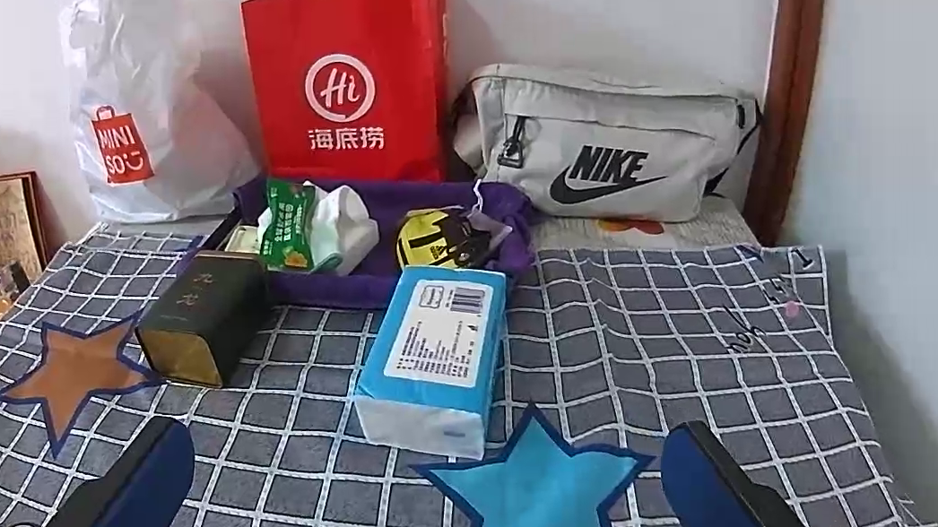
[request] If motion from the orange star near x=75, y=367's position to the blue tissue pack's position continued one more equal step, would it end up to the right or left of the blue tissue pack?
1: right 2: left
[reply] 1
[request] To bring the orange star near x=75, y=367 into the middle of the view after focusing on the blue tissue pack, should I tell the operator to pan right or left?
1: right 2: left
[reply] 2
